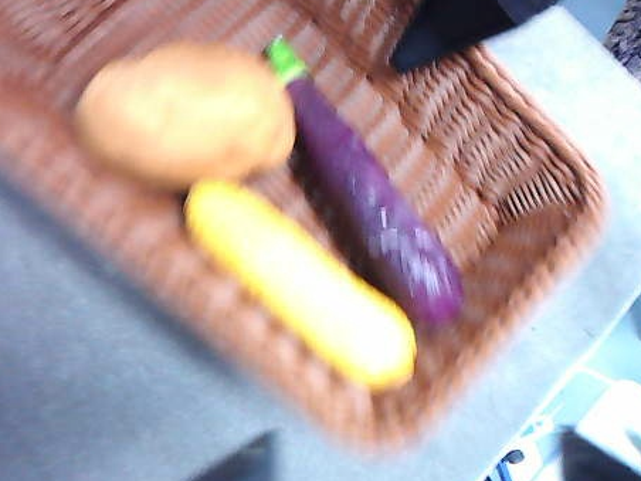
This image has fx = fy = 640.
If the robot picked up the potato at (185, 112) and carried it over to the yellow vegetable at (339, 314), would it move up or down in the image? down
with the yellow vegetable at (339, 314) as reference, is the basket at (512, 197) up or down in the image up
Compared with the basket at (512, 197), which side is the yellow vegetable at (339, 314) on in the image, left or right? left
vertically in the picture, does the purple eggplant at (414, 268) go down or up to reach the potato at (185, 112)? up
